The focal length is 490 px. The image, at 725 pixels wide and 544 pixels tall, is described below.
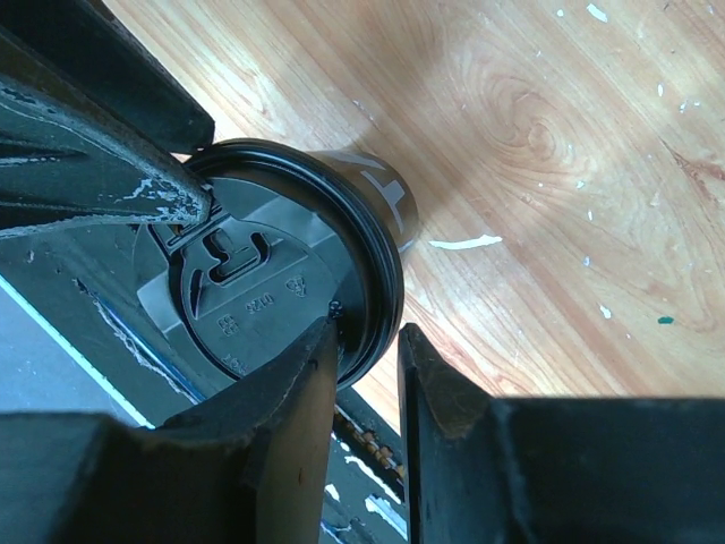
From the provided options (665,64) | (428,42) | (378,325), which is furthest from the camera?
(428,42)

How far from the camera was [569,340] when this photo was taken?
9.03 inches

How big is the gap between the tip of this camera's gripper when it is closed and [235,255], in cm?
4.6

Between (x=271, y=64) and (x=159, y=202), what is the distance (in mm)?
128

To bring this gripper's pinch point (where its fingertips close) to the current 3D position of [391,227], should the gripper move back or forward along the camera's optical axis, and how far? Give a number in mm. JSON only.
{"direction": "forward", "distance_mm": 22}

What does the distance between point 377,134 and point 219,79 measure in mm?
87

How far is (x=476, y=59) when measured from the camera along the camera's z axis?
7.88 inches

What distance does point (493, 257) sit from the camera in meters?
0.228

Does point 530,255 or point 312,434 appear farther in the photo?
point 530,255

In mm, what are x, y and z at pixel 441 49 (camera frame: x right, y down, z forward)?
(34, -94, 204)

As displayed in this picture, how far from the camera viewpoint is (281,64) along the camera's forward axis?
231 millimetres

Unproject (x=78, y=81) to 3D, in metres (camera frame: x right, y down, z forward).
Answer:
(-0.074, -0.050, 0.129)

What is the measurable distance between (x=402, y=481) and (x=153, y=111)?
0.854 ft

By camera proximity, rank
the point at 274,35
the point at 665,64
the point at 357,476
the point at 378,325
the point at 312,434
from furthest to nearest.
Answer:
the point at 357,476
the point at 274,35
the point at 665,64
the point at 378,325
the point at 312,434

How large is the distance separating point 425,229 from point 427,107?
0.185 feet

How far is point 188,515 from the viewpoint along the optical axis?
53 millimetres

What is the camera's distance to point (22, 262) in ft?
1.116

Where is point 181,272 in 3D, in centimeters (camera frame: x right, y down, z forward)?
(-5.8, 0.0, 15.9)

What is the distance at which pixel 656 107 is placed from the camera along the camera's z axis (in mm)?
183

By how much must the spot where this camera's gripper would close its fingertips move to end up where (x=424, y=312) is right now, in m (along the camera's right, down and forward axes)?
(0.031, 0.004, 0.102)

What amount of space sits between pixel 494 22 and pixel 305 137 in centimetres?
10.0

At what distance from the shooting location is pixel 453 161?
219 millimetres

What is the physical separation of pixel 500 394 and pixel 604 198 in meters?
0.113

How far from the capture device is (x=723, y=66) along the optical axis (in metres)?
0.171

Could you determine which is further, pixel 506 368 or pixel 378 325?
pixel 506 368

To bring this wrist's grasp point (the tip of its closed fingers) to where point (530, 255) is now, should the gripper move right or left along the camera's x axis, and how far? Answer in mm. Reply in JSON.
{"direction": "right", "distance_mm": 77}

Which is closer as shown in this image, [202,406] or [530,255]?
[202,406]
